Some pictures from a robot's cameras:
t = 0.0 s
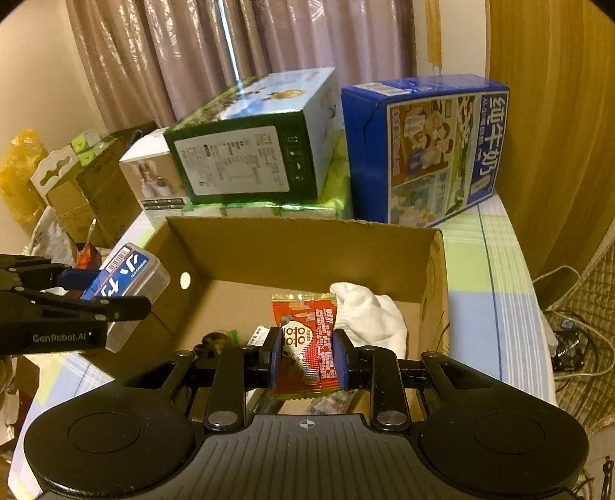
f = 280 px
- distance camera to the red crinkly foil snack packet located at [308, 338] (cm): 14.2
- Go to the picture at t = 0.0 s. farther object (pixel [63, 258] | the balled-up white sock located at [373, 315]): pixel [63, 258]
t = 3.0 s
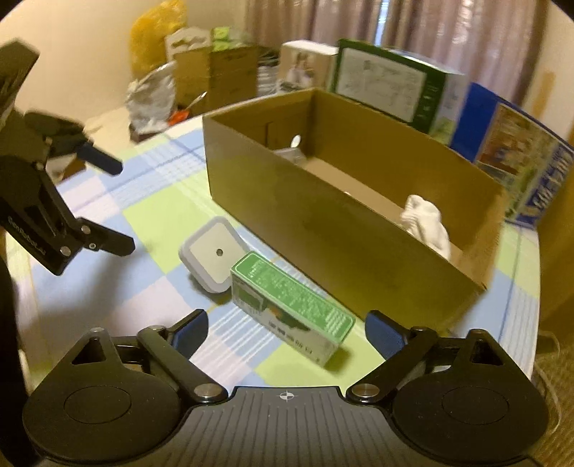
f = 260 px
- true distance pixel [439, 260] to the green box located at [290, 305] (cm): 12.0
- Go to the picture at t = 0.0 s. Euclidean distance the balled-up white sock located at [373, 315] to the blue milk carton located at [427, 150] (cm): 22.4
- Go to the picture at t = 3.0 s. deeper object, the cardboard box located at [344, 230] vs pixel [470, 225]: pixel [470, 225]
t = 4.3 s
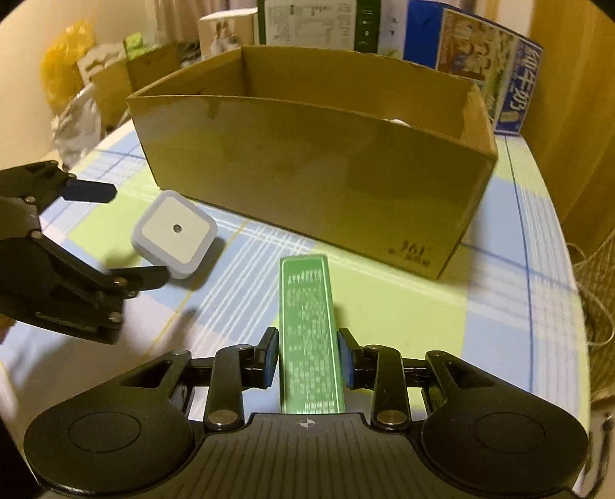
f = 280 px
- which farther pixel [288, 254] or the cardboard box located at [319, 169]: pixel [288, 254]
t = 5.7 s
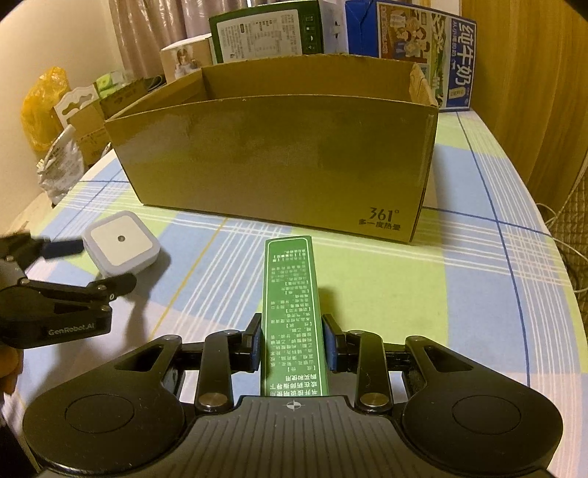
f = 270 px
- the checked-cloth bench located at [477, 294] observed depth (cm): 19.4
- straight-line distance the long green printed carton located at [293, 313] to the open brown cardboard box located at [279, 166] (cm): 13.9
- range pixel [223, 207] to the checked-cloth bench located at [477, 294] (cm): 25.8
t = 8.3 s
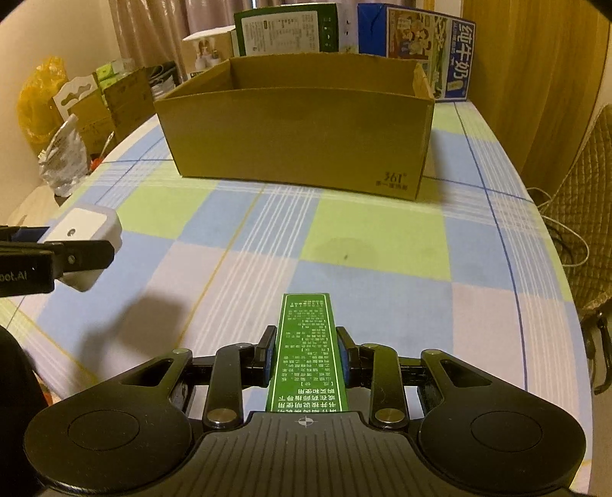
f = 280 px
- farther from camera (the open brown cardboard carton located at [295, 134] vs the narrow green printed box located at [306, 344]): open brown cardboard carton
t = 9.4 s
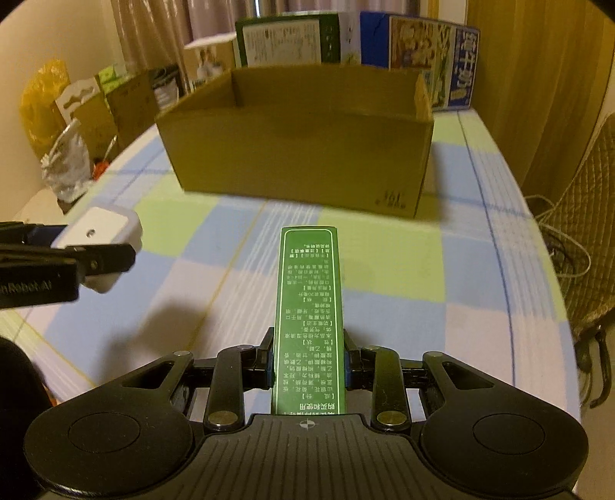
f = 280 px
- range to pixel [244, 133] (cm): 29.6
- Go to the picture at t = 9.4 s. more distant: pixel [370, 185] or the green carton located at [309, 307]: pixel [370, 185]
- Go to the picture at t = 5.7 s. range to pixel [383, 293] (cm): 20.8
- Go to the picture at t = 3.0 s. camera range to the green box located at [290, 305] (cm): 21.4
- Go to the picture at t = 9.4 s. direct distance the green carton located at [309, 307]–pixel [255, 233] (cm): 23.2
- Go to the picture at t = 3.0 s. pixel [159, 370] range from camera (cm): 6.8
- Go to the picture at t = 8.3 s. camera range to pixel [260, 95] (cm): 26.1
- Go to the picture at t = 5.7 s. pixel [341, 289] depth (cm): 21.5
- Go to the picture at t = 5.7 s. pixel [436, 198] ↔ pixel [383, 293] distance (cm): 15.1
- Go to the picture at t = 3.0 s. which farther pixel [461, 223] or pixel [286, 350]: pixel [461, 223]
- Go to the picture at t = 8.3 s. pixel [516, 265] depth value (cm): 25.2
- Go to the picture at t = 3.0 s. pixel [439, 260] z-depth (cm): 16.6
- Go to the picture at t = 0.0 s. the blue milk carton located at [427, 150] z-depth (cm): 33.2
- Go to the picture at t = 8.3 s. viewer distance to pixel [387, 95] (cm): 23.0
